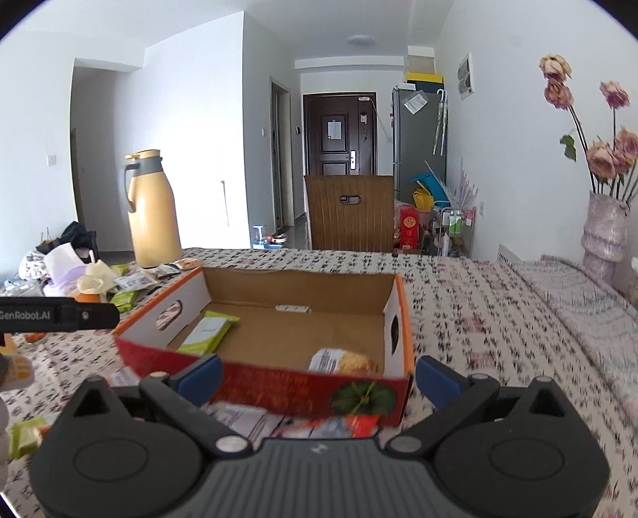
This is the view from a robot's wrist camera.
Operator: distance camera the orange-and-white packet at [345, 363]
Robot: 0.329 m
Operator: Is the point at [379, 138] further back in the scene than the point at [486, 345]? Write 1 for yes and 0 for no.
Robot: 1
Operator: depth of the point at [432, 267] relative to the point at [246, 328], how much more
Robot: 0.223 m
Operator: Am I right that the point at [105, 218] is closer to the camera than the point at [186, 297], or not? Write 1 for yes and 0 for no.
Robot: 0
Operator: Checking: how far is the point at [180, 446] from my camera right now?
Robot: 0.051 m
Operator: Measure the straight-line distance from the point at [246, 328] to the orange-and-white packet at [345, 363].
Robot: 0.180 m
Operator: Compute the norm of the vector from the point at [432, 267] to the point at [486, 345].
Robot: 0.318 m
